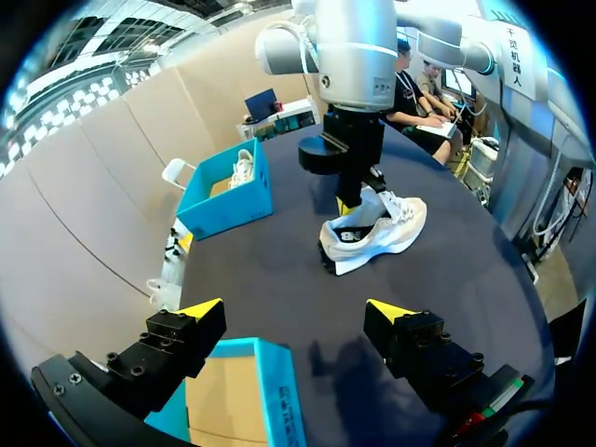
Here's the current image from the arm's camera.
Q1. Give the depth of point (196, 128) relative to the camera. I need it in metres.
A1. Roughly 2.259 m

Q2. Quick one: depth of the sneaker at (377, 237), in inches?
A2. Roughly 14.6 in

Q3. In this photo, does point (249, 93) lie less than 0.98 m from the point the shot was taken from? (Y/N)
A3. N

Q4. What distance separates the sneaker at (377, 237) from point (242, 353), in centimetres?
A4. Roughly 35.1 cm

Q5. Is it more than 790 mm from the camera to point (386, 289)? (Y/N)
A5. N

